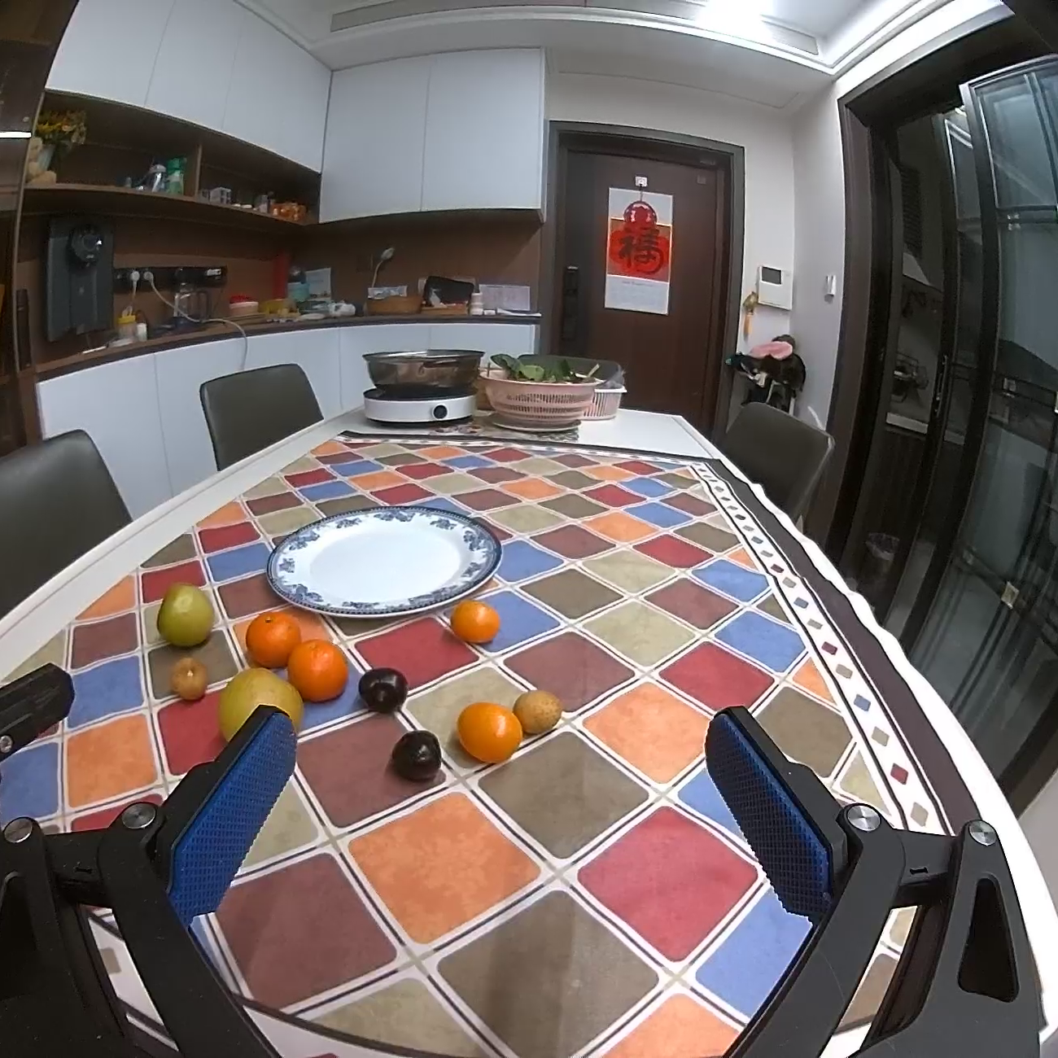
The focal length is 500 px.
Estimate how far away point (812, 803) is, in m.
0.066
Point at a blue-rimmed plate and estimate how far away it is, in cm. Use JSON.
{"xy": [382, 560], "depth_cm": 45.9}
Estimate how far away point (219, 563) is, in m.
0.446
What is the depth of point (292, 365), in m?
1.137
